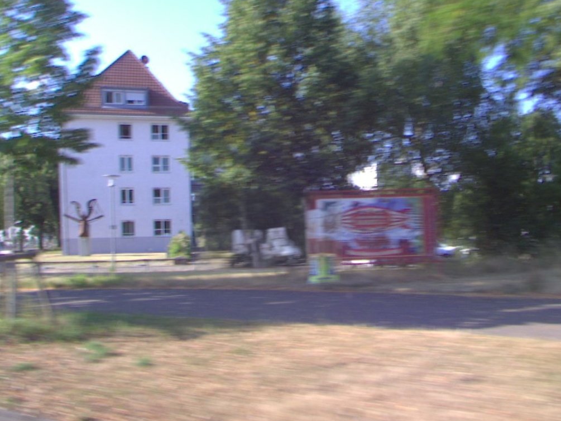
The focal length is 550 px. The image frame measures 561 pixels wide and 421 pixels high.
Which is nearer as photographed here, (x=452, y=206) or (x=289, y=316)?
(x=289, y=316)

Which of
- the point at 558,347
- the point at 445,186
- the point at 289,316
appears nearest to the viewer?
the point at 558,347

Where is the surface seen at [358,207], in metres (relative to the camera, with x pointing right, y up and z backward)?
(2.14, 0.06, -14.73)

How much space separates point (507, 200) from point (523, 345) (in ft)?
53.4

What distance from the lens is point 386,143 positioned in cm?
2051

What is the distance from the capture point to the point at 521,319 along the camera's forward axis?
27.3ft

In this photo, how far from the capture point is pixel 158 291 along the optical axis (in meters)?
14.5

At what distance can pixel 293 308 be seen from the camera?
10558 mm

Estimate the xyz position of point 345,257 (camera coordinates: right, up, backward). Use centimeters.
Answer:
(175, -120, -1454)

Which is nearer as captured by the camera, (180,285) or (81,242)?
(180,285)

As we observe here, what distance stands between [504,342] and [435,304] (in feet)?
11.8

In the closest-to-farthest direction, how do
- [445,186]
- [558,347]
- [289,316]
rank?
[558,347]
[289,316]
[445,186]

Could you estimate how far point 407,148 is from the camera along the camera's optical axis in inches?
763

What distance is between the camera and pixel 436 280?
13605 mm

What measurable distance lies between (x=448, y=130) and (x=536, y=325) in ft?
33.2

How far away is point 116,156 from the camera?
49309 mm

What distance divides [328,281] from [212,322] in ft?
17.8

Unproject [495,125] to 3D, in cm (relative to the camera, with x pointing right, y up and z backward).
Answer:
(749, 286, -1866)

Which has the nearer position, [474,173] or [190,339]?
[190,339]

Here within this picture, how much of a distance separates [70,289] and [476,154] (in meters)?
13.1

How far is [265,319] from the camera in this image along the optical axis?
30.8 feet

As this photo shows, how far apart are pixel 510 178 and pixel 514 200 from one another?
150 cm

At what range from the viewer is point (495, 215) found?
70.3 ft
